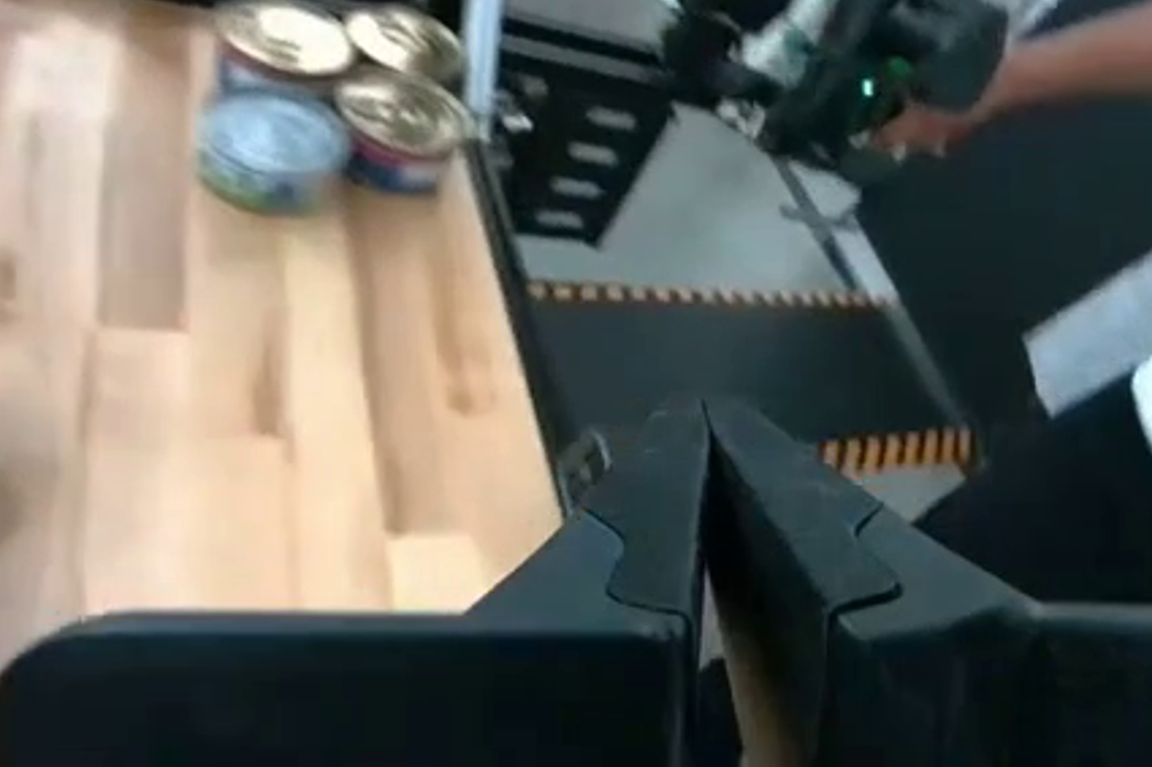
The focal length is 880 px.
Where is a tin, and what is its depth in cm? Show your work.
Pixel: (272, 134)
Opposite edges: (199, 150), (348, 150)
Span in pixels = 348 - 199 = 149 px
Physical span ≈ 8.2 cm
Distance = focal length * physical span / span in pixels = 880 * 8.2 / 149 = 48.4 cm
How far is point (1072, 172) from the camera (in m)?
1.855
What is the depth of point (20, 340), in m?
0.401
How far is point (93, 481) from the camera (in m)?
0.372
